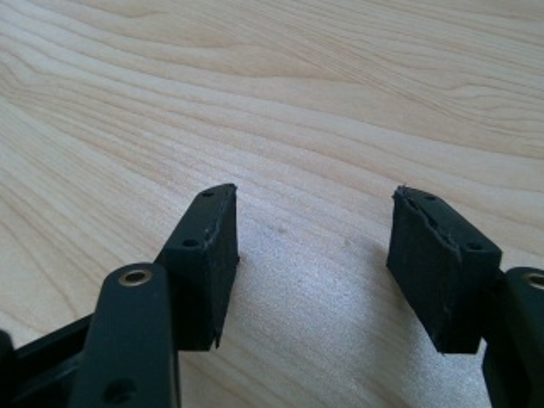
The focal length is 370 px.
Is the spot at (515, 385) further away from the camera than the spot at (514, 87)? no
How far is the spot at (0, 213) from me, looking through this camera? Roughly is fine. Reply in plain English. Looks like 12 centimeters.
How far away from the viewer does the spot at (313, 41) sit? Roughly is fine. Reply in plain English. About 17 centimeters.
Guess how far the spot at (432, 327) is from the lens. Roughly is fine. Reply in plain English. 7 centimeters from the camera.
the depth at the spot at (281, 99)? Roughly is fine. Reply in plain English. I'd say 15 centimeters.
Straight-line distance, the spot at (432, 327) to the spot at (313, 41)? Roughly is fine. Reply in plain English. Best guess: 14 centimeters.
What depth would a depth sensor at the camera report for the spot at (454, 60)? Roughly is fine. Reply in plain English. Depth: 16 centimeters.
